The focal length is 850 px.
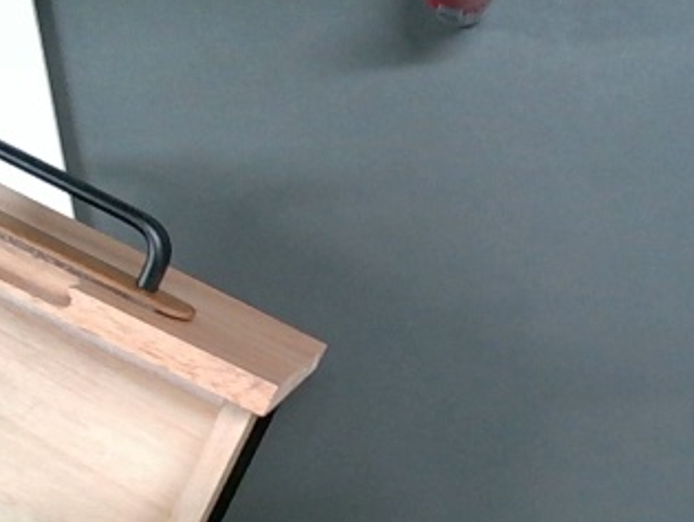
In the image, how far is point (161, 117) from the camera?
65.5 cm

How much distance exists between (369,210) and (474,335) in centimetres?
12.4

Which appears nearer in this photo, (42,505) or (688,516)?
(42,505)

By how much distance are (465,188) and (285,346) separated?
254mm

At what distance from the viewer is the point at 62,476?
46.1 centimetres

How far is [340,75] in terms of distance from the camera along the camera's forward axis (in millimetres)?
639

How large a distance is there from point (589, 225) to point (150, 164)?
0.33m

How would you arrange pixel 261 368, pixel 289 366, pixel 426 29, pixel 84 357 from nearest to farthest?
pixel 261 368 → pixel 289 366 → pixel 84 357 → pixel 426 29

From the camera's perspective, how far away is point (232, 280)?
0.66 meters

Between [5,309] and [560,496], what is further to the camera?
[560,496]

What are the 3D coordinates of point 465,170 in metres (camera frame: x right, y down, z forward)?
(0.089, -0.066, 0.634)

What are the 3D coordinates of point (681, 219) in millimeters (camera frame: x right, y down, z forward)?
(250, -32, 619)

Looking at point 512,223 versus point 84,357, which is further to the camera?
point 512,223

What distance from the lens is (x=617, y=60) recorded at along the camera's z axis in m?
0.62

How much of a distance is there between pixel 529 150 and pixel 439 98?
0.250 ft

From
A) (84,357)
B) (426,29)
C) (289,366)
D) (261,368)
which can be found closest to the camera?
(261,368)

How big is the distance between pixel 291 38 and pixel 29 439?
1.101 feet

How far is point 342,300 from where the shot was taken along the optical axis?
65.2cm

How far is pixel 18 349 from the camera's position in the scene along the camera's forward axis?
0.46m

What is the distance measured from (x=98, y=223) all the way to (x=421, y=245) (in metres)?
0.24

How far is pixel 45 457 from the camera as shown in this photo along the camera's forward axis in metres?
0.46

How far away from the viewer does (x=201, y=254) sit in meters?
0.66

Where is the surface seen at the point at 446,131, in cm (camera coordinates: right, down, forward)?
(7.4, -9.4, 63.3)
